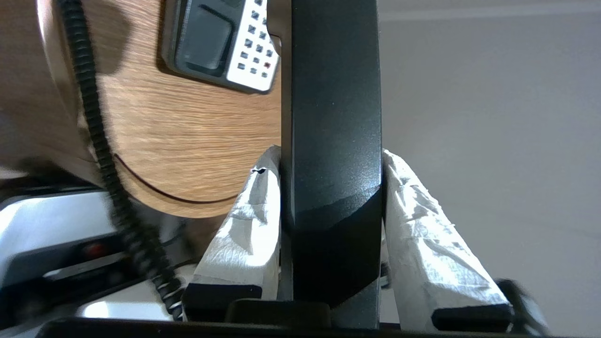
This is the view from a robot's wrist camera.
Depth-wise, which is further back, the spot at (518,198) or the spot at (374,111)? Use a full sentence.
Of the spot at (518,198) and the spot at (374,111), the one sitting further away is the spot at (518,198).

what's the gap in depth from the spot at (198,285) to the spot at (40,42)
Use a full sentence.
Along the optical axis, the spot at (40,42) lies beyond the spot at (198,285) by 0.153 m.

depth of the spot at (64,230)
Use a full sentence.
The image puts the spot at (64,230) at a depth of 0.512 m.

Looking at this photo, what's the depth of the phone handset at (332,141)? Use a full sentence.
Looking through the camera, the phone handset at (332,141) is about 0.091 m away.

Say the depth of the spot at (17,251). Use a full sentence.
In this image, the depth of the spot at (17,251) is roughly 0.462 m.

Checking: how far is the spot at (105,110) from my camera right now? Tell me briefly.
The spot at (105,110) sits 0.271 m from the camera.

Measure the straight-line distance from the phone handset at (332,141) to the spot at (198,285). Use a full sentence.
The segment joining the phone handset at (332,141) and the spot at (198,285) has a length of 0.053 m.

